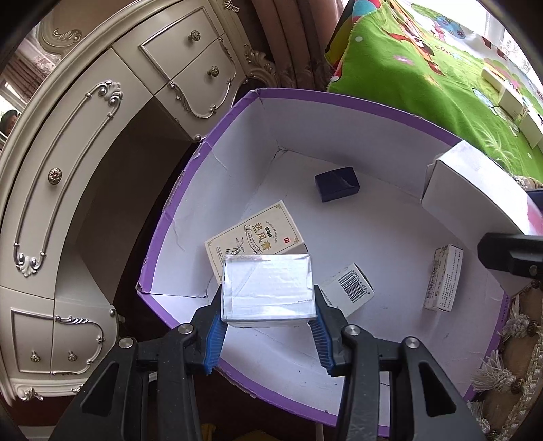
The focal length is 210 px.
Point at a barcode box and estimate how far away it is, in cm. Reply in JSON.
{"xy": [349, 287], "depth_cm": 17.9}
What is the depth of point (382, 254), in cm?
21.3
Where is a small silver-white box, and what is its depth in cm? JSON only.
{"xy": [266, 288], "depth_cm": 9.3}
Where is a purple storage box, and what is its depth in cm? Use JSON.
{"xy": [356, 104], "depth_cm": 15.6}
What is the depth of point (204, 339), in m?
0.072
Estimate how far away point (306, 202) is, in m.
0.257
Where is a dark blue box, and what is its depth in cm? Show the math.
Position in the image: (336, 183)
Edges: (333, 169), (341, 198)
Apparent size = sqrt((341 - 333)^2 + (198 - 169)^2) = 30 px
True size: about 3.5 cm
Depth = focal length * true size / apparent size = 210 * 3.5 / 30 = 24.5 cm
